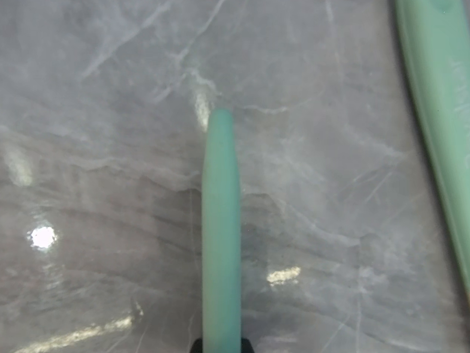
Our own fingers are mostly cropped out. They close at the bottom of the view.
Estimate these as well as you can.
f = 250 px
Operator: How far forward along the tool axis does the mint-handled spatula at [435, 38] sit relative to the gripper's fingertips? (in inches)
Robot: That'd be 1.5 inches.
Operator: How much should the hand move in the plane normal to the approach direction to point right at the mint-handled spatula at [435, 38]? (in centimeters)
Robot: It's 7.2 centimeters right and 9.8 centimeters up.
